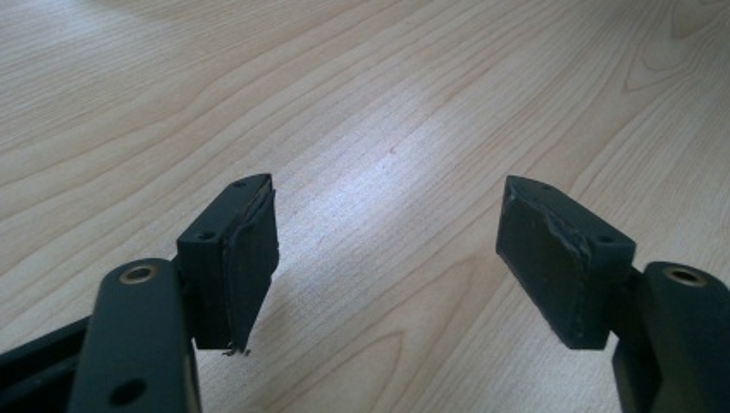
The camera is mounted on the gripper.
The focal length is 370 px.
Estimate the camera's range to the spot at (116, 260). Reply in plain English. Roughly 5 inches from the viewpoint.
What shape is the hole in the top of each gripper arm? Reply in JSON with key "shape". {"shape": "round"}
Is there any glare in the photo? Yes, a soft glare near the centre.
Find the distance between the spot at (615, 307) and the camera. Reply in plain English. I'd say 3 inches.
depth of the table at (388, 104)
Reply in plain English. Around 7 inches.
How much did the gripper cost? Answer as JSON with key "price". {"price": "can't tell from the photo"}
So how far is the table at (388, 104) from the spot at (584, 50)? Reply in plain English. I get 5 inches.
